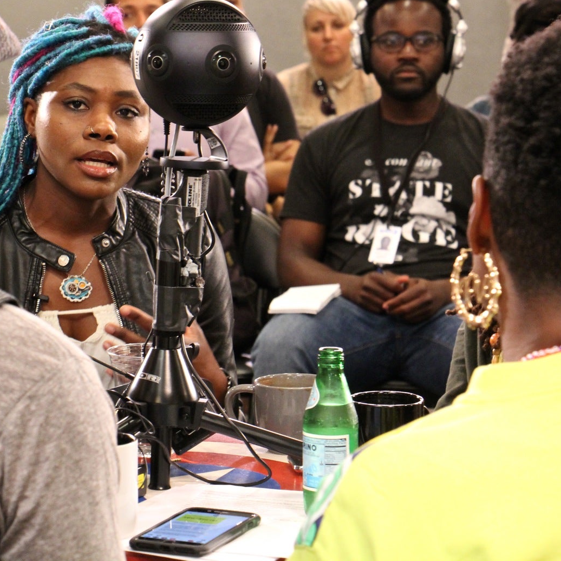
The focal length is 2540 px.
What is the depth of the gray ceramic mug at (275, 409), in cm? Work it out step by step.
Edges: (224, 402), (306, 402)
Actual size ≈ 8.8 cm
Apparent size = 306 − 224 = 82 px
Depth = focal length × actual size ÷ apparent size = 2540 × 8.8 ÷ 82 = 272.6 cm
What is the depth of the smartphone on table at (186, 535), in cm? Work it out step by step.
Edges: (129, 544), (259, 516)
Actual size ≈ 12.8 cm
Apparent size = √((259 − 129)² + (544 − 516)²) = 133 px
Depth = focal length × actual size ÷ apparent size = 2540 × 12.8 ÷ 133 = 244.5 cm
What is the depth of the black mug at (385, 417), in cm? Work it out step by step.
Edges: (356, 412), (427, 412)
Actual size ≈ 7.3 cm
Apparent size = 427 − 356 = 71 px
Depth = focal length × actual size ÷ apparent size = 2540 × 7.3 ÷ 71 = 261.2 cm
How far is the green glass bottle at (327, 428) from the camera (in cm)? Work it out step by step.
Edges: (340, 347), (305, 510)
Actual size ≈ 16.6 cm
Apparent size = √((340 − 305)² + (510 − 347)²) = 167 px
Depth = focal length × actual size ÷ apparent size = 2540 × 16.6 ÷ 167 = 252.5 cm
